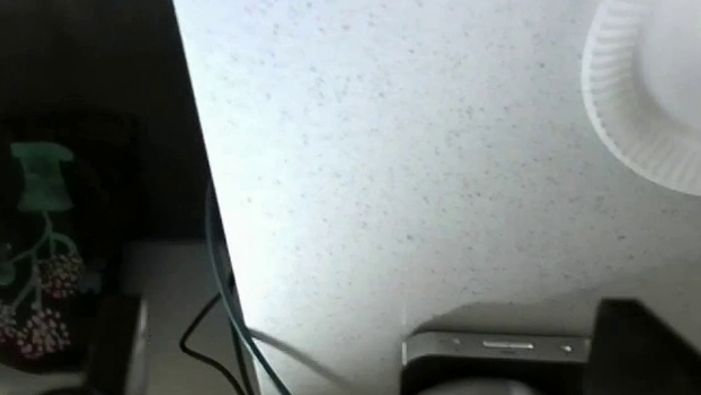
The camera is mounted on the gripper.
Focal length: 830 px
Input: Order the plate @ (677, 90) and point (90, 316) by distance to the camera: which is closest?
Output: From the camera's viewpoint, the closer of the plate @ (677, 90) and point (90, 316) is the plate @ (677, 90).
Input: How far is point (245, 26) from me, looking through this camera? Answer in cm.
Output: The camera is separated from point (245, 26) by 53.8 cm.
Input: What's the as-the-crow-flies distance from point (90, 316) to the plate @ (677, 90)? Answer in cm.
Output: Going straight from point (90, 316) to the plate @ (677, 90) covers 71.2 cm.
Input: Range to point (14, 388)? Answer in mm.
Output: Looking through the camera, point (14, 388) is about 1010 mm away.
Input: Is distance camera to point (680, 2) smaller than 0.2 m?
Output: nope
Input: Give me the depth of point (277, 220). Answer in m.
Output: Point (277, 220) is at a depth of 0.648 m.
